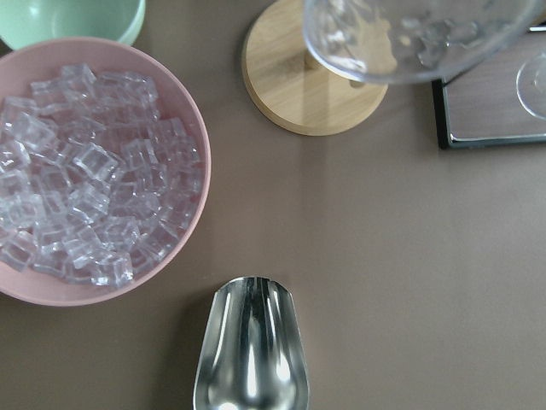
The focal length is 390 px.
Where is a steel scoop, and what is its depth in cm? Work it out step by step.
Position in the image: (251, 367)
Edges: (203, 343), (301, 343)
Size in the image = 301 - 203 = 98 px
True size ≈ 9.3 cm
Distance from the camera = focal length × true size / size in the image = 390 × 9.3 / 98 = 37.0 cm
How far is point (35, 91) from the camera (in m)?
0.35
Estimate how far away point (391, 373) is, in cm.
39.3
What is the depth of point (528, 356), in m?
0.41
